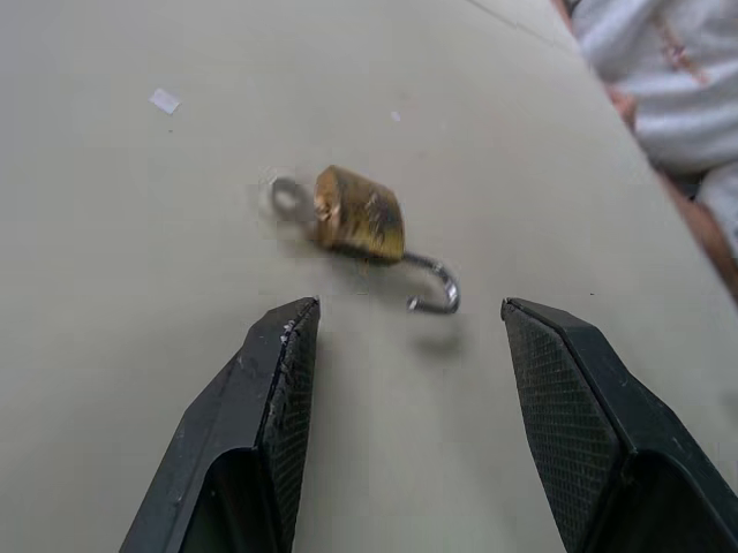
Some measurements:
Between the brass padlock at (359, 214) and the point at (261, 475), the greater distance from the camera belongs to the brass padlock at (359, 214).
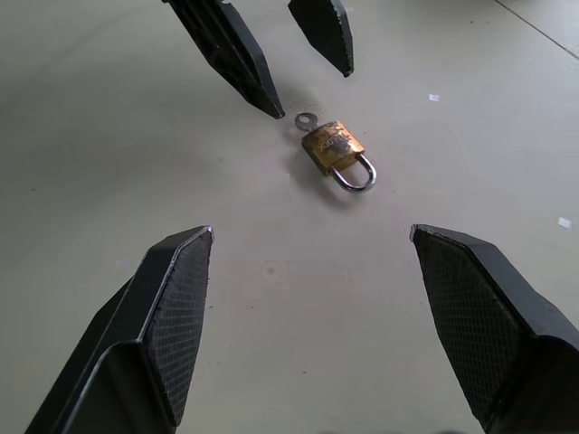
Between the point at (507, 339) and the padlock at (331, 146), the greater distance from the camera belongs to the padlock at (331, 146).
